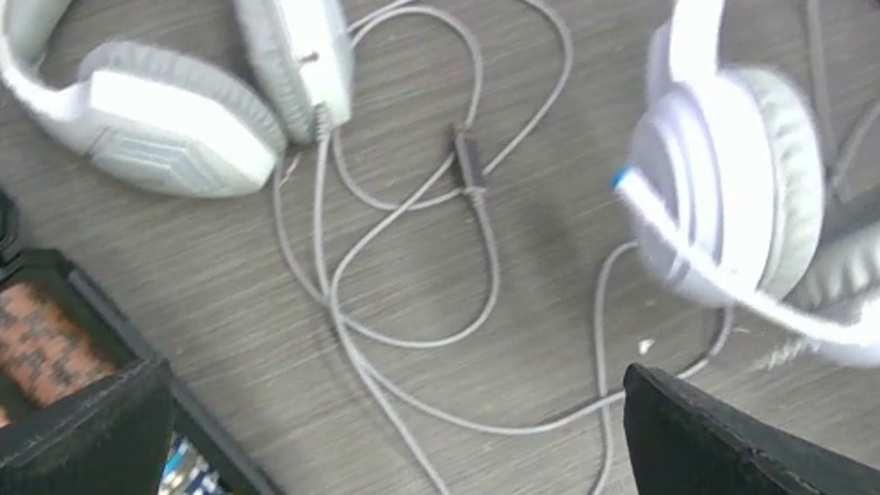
Input: In the camera's view, shifting the gripper which way, right or left, would widen the sideways gap to the white headset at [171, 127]?
Options: left | right
Output: right
Input: Taking leftward in the camera view as positive, is the sideways position of the white headset minus that of the gripper positive or negative?
Options: positive | negative
Output: positive
